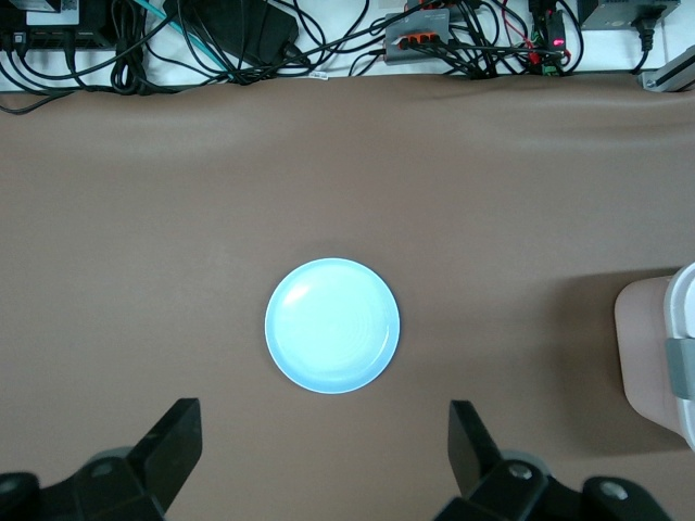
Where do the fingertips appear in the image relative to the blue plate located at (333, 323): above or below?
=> below
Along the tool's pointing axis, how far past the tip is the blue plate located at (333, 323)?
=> 42.6 centimeters
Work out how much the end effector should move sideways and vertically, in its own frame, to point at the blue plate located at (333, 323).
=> 1.4 centimeters left; 5.8 centimeters down
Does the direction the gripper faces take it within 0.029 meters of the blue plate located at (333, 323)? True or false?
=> false
